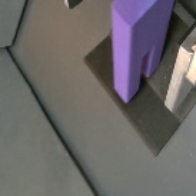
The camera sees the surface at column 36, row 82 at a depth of 0.382 metres.
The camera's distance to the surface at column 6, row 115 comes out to 0.371 metres.
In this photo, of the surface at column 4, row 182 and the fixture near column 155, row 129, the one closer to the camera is the fixture near column 155, row 129.
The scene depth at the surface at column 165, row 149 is 0.262 metres.
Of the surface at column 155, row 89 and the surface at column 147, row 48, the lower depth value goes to the surface at column 147, row 48.
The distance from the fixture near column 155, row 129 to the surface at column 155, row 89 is 0.036 metres.
